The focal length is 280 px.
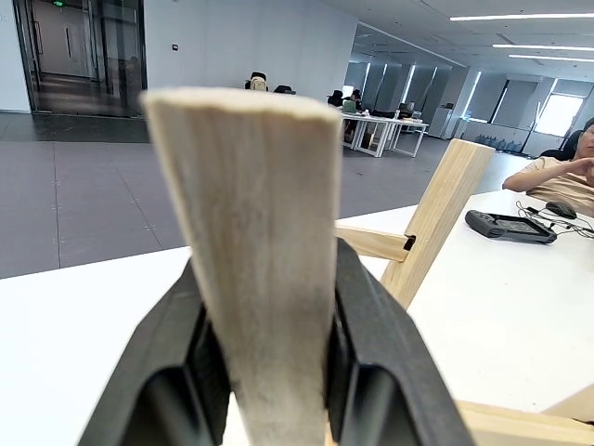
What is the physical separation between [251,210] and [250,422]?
5.9cm

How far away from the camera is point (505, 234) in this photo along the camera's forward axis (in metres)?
0.684

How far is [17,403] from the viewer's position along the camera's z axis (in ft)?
0.709

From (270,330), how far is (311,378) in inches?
0.67

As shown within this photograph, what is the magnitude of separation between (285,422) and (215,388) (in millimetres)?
24

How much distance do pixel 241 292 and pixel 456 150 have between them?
0.537 ft

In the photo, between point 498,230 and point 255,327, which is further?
point 498,230

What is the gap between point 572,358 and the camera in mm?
361

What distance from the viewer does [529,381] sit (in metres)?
0.316

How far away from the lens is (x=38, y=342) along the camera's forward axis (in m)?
0.267

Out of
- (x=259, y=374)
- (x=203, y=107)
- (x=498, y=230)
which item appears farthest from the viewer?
(x=498, y=230)

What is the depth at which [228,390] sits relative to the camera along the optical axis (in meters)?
0.068

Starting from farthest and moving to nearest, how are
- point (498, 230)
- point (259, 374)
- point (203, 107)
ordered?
point (498, 230)
point (259, 374)
point (203, 107)

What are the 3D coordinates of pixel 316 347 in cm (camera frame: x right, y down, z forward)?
(0.5, 2.4, 6.0)

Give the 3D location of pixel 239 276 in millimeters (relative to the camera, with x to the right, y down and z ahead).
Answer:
(-10, 8, 53)

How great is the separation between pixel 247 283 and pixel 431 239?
160 millimetres

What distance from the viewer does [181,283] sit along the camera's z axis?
0.066 m

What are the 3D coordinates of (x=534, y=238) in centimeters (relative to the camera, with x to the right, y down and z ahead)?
(59.3, 0.7, 69.7)

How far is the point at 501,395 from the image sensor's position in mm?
295

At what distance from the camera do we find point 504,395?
0.968 feet

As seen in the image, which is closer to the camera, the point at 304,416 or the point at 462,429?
the point at 462,429
